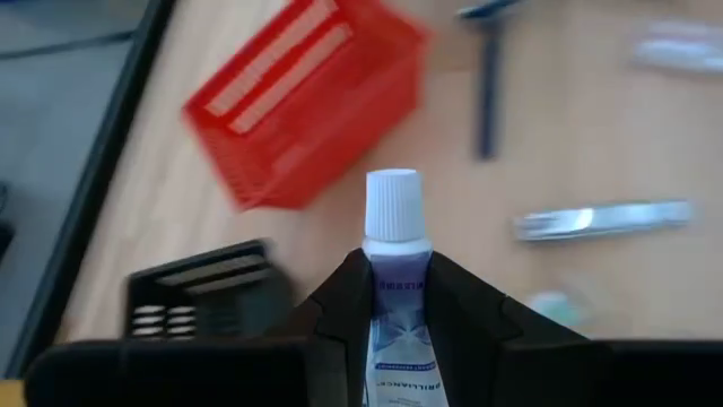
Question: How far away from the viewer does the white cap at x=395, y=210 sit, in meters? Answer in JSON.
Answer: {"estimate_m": 0.098}

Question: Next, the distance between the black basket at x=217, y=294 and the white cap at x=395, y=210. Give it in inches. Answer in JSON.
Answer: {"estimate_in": 8.1}

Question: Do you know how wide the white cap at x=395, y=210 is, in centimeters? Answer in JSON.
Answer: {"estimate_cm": 1.5}

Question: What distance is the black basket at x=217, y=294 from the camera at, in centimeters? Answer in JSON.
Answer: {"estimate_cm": 25.9}

